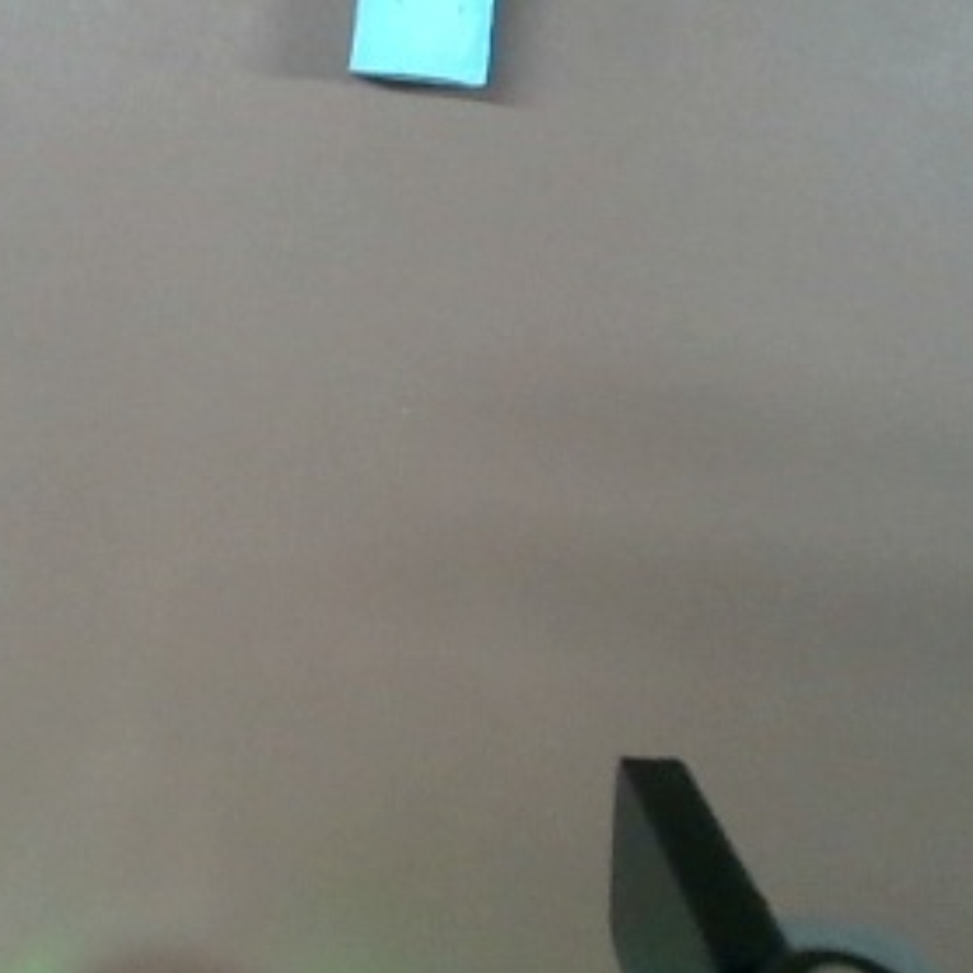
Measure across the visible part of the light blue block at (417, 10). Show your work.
Physical size ≈ 5.9 cm
Edge pixels: (359, 4), (491, 19)
Size in the image = √((491 - 359)² + (19 - 4)²) = 133 px
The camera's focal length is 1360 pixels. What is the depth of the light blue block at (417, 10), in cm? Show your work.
Distance from the camera = focal length · physical size / size in the image = 1360 · 5.9 / 133 = 60.3 cm
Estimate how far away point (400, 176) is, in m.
0.670
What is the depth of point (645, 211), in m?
0.669
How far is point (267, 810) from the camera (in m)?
0.725
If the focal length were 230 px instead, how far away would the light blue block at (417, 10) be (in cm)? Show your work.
Distance from the camera = focal length · physical size / size in the image = 230 · 5.9 / 133 = 10.2 cm
